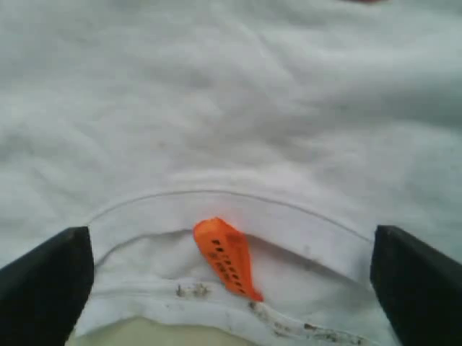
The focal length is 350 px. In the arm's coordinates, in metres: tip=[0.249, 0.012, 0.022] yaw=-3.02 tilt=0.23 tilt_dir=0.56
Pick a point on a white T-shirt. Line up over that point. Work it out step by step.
White T-shirt: at (175, 122)
Where the gripper would land: (253, 186)
Error right in the picture ~ -0.035 m
Error up in the picture ~ 0.027 m
Picture right, in the arm's axes = (cos(yaw), sin(yaw)) = (cos(-3.02), sin(-3.02)) = (-0.993, -0.121)
Picture up, in the arm's axes = (-sin(yaw), cos(yaw)) = (0.121, -0.993)
Move = error right * picture right + error up * picture up = -0.035 * (-0.993, -0.121) + 0.027 * (0.121, -0.993) = (0.038, -0.023) m
Target = tip + move = (0.249, 0.012) + (0.038, -0.023) = (0.287, -0.011) m
Distance to move = sqrt(0.038**2 + (-0.023)**2) = 0.044 m
Lined up before the move (within 0.02 m)? 0.044 >= 0.02, so no
